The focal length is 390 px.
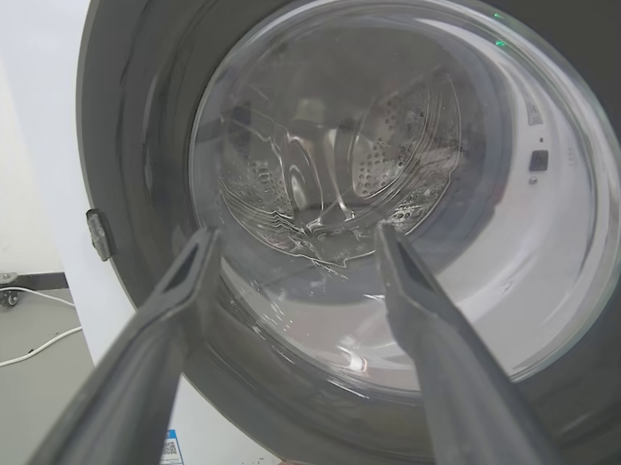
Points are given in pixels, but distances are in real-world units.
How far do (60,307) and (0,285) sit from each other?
0.182 metres

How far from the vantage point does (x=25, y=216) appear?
972 millimetres

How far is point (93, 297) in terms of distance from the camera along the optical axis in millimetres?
421

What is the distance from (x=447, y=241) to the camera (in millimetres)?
457

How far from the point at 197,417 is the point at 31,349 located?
23.94 inches

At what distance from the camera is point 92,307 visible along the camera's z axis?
42.7 cm

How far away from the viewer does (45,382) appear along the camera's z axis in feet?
2.590

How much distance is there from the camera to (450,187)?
0.444 metres

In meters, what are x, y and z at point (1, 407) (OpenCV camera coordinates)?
(-0.594, 0.337, 0.734)

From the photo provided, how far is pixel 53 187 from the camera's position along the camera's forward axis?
36.3 centimetres

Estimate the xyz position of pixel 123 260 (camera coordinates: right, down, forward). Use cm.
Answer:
(-17.7, 2.7, 36.8)

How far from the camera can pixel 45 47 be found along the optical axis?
31.2 cm

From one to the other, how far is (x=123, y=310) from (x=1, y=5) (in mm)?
305

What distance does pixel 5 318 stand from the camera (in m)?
0.973

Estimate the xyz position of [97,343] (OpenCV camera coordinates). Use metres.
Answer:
(-0.247, 0.128, 0.450)

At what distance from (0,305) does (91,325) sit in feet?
2.676
